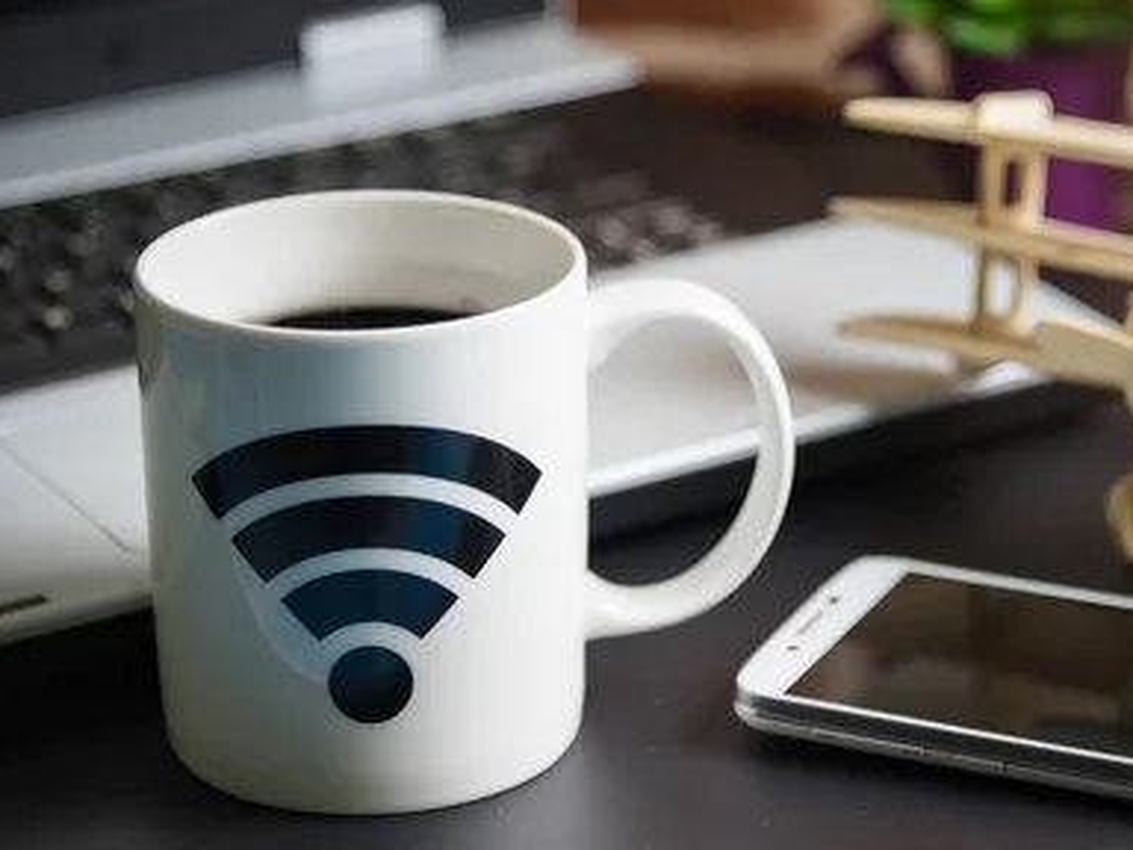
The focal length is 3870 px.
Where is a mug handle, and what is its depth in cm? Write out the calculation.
Position in the image: (765, 473)
Edge pixels: (694, 615), (700, 287)
Size in pixels = sqrt((700 - 694)^2 + (615 - 287)^2) = 328 px
Physical size ≈ 5.7 cm
Depth = focal length * physical size / size in pixels = 3870 * 5.7 / 328 = 67.3 cm
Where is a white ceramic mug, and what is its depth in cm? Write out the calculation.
Position in the image: (396, 494)
Edge pixels: (355, 813), (438, 199)
Size in pixels = sqrt((438 - 355)^2 + (813 - 199)^2) = 620 px
Physical size ≈ 10.3 cm
Depth = focal length * physical size / size in pixels = 3870 * 10.3 / 620 = 64.3 cm
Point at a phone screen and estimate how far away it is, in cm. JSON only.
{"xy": [1122, 680], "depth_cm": 68.7}
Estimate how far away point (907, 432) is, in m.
0.782
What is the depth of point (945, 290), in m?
0.848
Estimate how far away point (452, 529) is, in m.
0.641
